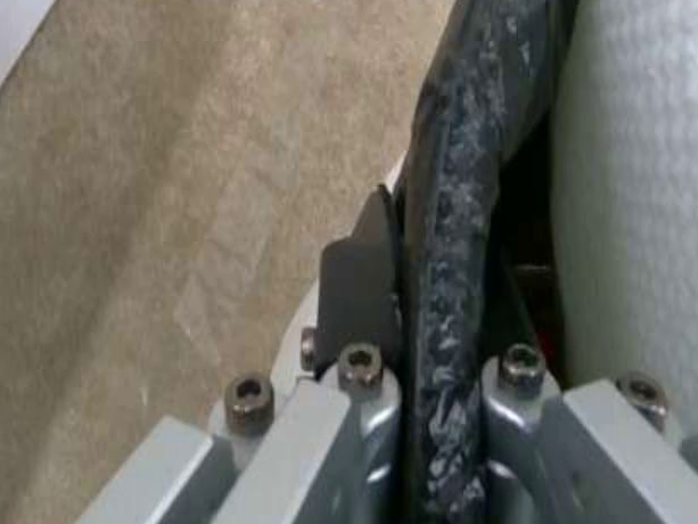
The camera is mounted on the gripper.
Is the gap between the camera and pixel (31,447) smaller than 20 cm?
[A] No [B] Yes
A
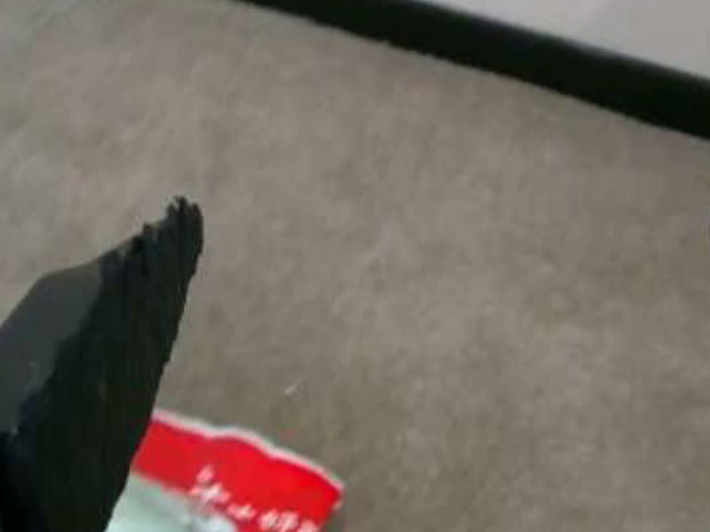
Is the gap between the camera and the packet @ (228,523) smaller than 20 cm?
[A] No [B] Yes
A
